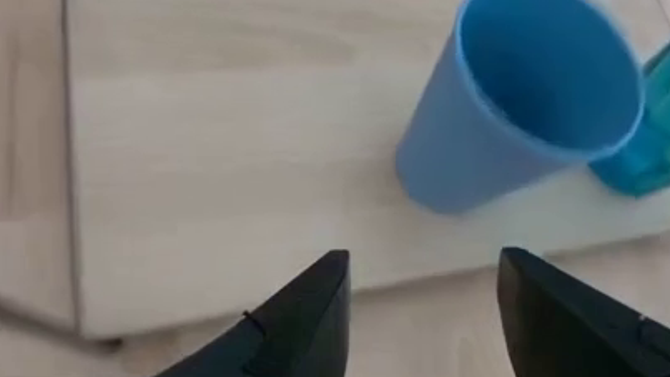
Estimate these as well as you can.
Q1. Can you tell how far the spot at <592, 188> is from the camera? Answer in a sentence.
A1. Judging by eye, the spot at <592, 188> is 31.3 cm from the camera.

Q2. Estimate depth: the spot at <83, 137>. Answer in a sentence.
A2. In this image, the depth of the spot at <83, 137> is roughly 26.0 cm.

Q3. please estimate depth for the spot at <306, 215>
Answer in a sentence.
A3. In camera coordinates, the spot at <306, 215> has a depth of 27.0 cm.

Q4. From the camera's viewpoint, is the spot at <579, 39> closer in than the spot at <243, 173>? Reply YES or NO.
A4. YES.

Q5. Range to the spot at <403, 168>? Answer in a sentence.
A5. The camera is separated from the spot at <403, 168> by 27.9 cm.

